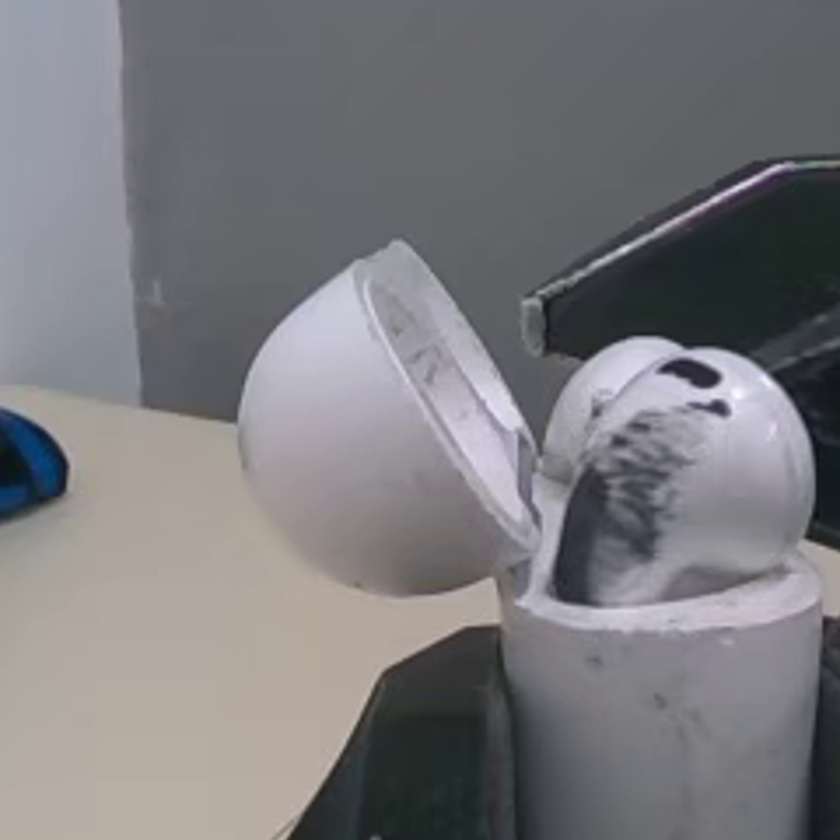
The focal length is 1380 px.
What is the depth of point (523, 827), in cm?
8.5
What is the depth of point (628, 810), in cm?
8.0
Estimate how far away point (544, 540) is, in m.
0.081
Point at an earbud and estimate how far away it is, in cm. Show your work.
Position in the image: (694, 474)
Endpoints: (682, 351), (682, 596)
Span in the image = 596 − 351 = 245 px
True span ≈ 1.4 cm
Distance from the camera = focal length × true span / span in the image = 1380 × 1.4 / 245 = 7.9 cm
